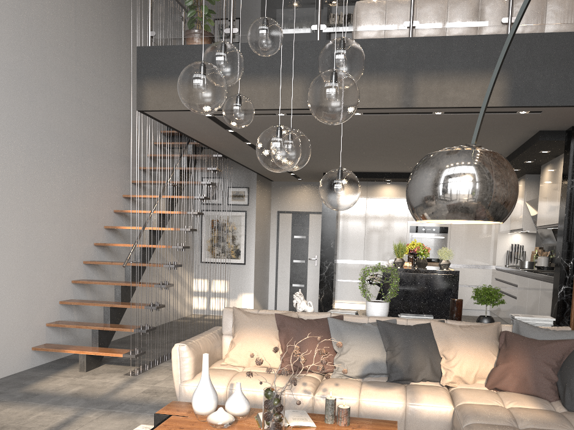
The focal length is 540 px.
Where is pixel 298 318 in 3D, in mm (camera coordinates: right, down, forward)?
(93, 871, 4441)

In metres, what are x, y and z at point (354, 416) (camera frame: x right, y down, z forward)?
(0.48, 1.41, 3.60)

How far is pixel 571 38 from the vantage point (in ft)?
15.4

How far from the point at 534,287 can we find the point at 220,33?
4.50 m

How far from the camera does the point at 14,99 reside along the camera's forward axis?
5504mm

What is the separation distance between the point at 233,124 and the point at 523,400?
104 inches

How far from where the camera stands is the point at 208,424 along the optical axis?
9.65 ft

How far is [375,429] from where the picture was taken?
2.94 metres

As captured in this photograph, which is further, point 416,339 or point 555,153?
point 555,153

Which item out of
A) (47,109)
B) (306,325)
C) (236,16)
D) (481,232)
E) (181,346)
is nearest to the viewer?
(181,346)

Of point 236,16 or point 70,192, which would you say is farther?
point 70,192

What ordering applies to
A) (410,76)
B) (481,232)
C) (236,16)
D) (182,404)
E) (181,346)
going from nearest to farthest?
(182,404) → (181,346) → (410,76) → (236,16) → (481,232)

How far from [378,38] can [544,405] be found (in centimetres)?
346

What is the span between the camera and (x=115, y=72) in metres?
7.42

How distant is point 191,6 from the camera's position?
548 centimetres

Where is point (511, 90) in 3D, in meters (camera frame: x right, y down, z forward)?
(1.93, -1.06, 4.77)

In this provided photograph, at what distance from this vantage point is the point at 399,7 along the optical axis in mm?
5085

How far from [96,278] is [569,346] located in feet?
17.8

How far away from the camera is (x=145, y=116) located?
826 cm

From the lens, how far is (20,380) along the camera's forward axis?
16.5ft

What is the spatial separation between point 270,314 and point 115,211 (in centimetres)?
363

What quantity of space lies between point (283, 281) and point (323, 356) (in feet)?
27.2

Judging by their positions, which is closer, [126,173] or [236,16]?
[236,16]
